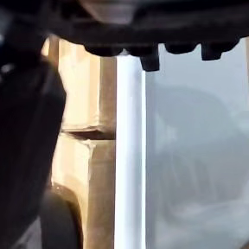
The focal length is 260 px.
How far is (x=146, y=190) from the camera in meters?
0.26

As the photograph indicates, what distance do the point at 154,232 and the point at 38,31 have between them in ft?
0.82

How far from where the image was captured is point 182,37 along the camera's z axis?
6.9 cm

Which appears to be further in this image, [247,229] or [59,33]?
[247,229]

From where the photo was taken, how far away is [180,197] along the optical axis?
29.3 cm

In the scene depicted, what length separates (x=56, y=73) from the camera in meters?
0.06

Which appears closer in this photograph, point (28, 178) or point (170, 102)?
point (28, 178)

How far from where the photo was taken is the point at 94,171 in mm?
279

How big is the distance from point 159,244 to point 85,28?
10.18 inches

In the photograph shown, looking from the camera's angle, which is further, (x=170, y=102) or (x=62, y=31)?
(x=170, y=102)

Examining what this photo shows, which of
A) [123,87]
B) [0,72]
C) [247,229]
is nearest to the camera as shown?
[0,72]

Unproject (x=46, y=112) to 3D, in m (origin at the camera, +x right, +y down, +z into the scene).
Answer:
(-0.018, -0.003, 0.061)

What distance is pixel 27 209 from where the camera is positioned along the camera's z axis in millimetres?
67

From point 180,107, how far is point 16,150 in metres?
0.25

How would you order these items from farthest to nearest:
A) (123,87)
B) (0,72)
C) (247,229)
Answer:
(247,229) → (123,87) → (0,72)

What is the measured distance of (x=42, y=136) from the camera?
6.3cm

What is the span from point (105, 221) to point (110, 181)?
0.04 m

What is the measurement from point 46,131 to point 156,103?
0.20 metres

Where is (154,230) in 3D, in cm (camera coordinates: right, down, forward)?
(3.0, 10.4, 26.6)

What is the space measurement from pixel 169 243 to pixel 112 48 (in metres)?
0.25

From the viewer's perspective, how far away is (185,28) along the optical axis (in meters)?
0.06

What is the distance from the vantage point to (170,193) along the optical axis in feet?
0.92

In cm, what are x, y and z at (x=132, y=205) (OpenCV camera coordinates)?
(0.8, 7.6, 25.5)
